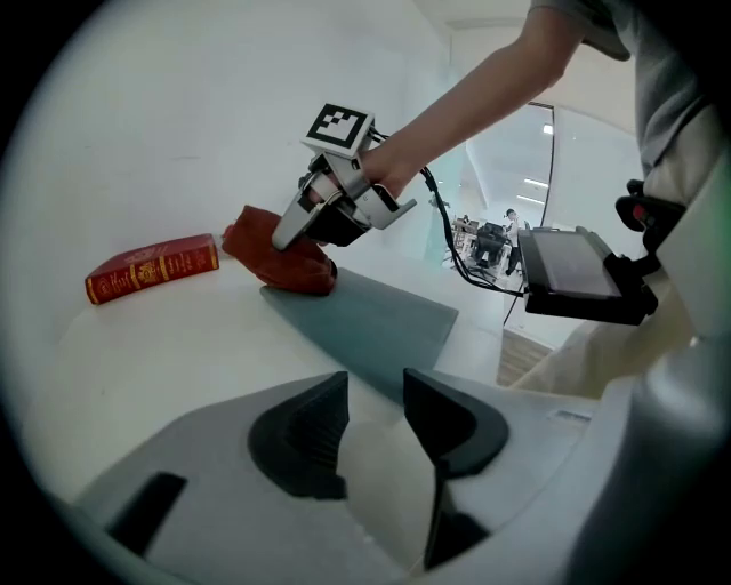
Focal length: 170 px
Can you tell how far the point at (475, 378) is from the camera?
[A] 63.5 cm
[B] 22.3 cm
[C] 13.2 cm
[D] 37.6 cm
C

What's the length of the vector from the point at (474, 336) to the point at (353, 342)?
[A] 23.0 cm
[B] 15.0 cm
B

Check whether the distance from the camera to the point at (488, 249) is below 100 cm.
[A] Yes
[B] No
B

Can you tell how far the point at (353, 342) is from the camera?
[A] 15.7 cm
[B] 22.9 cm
A

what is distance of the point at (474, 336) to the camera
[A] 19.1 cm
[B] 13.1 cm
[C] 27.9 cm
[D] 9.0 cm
A

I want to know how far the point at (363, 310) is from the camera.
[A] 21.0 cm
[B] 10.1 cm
A

